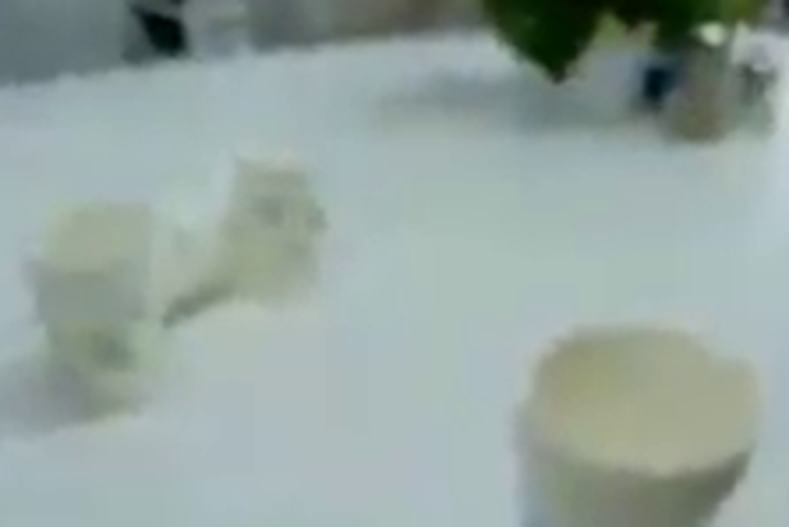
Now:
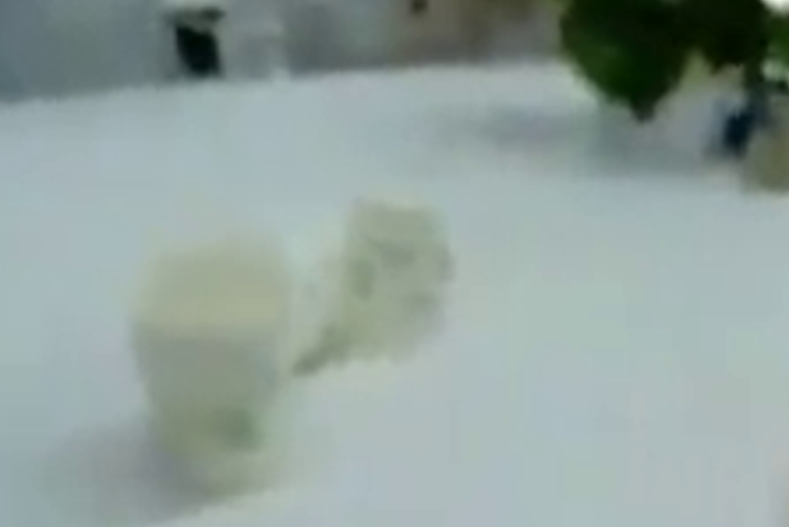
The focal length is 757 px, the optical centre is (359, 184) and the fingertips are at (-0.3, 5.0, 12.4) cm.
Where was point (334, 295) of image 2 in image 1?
[213, 247]
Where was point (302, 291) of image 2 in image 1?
[171, 241]
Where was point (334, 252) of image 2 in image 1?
[218, 209]
